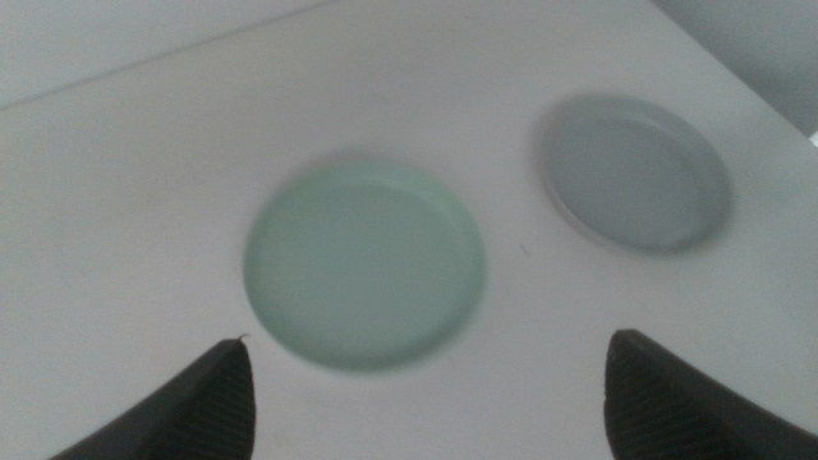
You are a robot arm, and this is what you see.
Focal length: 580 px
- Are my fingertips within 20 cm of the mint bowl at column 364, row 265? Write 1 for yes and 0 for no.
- 0
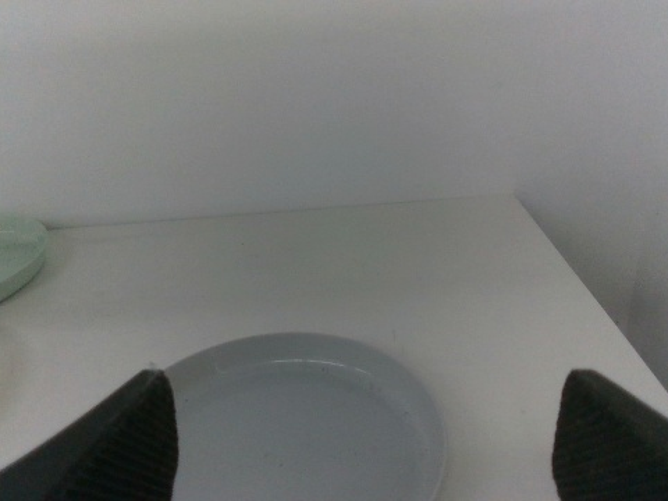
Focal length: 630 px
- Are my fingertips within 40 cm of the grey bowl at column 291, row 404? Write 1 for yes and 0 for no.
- 1
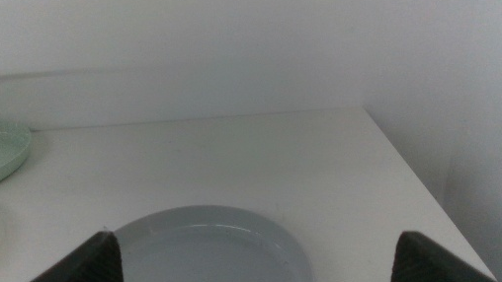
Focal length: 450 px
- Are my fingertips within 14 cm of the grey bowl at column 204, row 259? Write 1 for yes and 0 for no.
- 0
